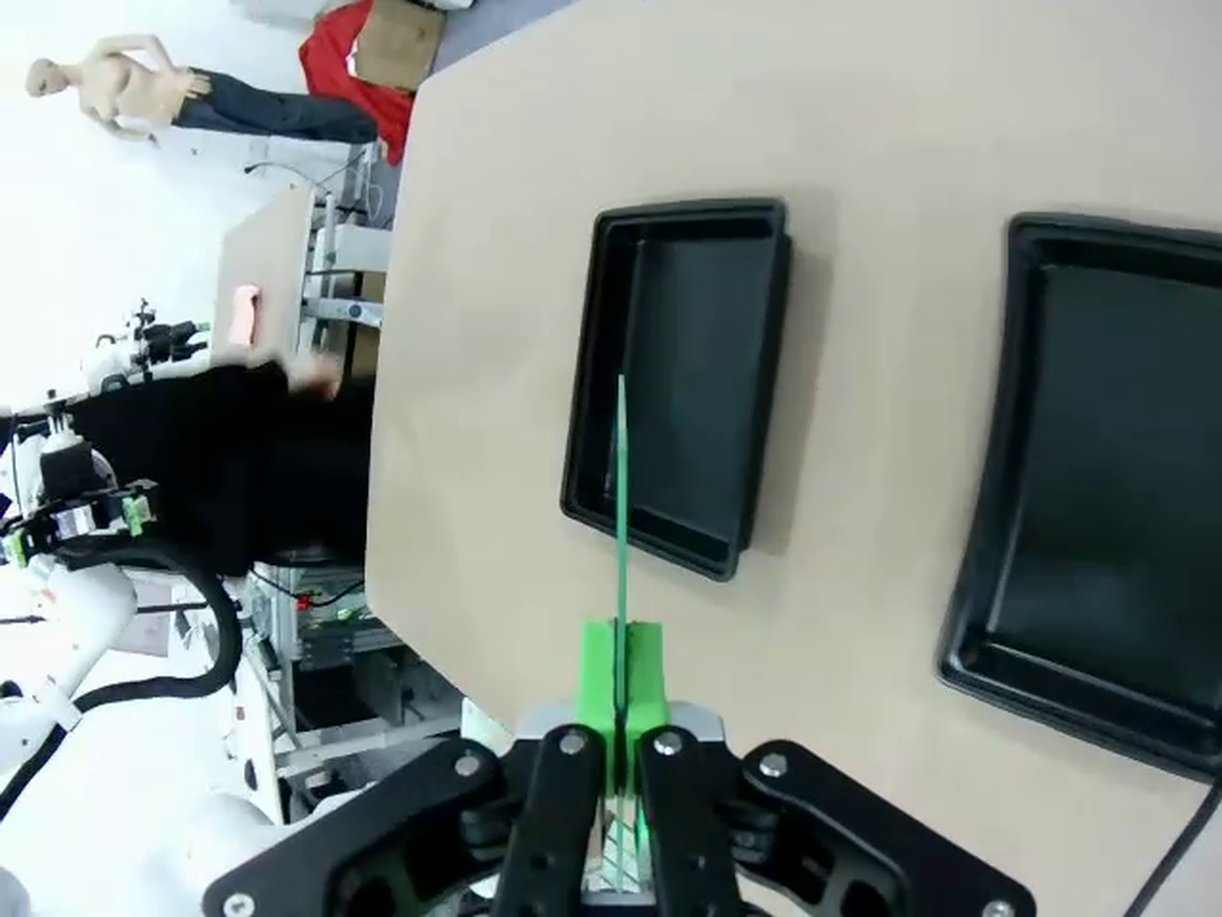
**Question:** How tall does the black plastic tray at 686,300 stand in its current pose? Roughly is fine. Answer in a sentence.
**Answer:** The black plastic tray at 686,300 rises 0.03 meters from the work surface.

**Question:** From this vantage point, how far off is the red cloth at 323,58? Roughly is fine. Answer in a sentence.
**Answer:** The image puts the red cloth at 323,58 at a depth of 2.27 meters.

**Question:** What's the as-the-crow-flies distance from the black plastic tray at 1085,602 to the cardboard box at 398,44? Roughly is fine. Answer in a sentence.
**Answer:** The distance separating the black plastic tray at 1085,602 and the cardboard box at 398,44 is roughly 2.97 meters.

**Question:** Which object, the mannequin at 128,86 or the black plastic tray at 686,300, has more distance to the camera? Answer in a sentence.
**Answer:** Of the mannequin at 128,86 and the black plastic tray at 686,300, the one farther from the camera is the mannequin.

